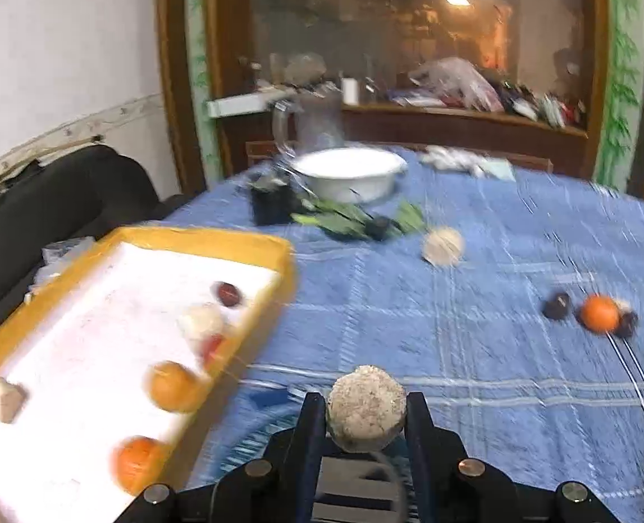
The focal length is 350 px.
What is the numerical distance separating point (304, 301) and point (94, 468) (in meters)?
0.210

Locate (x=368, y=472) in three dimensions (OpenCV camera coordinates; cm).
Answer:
(2.2, 11.0, 15.5)

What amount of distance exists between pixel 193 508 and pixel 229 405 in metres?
0.146

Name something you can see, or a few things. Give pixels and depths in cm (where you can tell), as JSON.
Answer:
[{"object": "yellow-rimmed white tray", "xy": [59, 326]}, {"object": "glass jug", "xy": [312, 116]}, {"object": "dark red fruit", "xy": [228, 294], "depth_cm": 28.4}, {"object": "round speckled beige fruit", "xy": [366, 416], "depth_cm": 10.4}, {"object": "black chair", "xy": [31, 203]}]

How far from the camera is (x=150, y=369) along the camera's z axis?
0.746 ft

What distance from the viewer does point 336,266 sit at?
0.329 meters

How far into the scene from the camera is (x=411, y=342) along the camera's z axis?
0.778ft

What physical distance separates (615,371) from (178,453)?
11.69 inches

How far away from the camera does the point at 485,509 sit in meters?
0.050

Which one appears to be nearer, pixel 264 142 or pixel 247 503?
pixel 247 503

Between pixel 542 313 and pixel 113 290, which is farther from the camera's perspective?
pixel 113 290

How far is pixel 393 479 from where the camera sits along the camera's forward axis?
0.150 meters

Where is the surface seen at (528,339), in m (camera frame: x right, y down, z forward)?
(0.155, 0.055, 0.224)

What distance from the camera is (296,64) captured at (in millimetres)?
1147

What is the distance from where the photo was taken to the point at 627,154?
794mm

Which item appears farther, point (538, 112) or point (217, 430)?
point (538, 112)

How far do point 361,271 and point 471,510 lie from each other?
266mm

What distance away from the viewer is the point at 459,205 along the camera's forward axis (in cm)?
44.4
